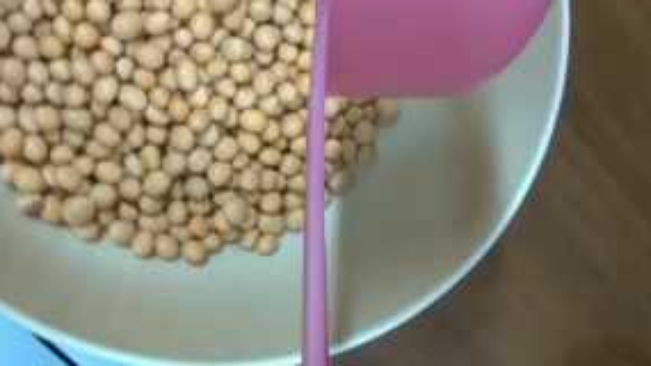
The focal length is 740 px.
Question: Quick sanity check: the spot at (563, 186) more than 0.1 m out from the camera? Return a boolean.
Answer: true

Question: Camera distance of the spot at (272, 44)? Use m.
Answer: 0.200 m

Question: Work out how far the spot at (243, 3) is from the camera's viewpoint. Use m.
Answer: 0.200 m

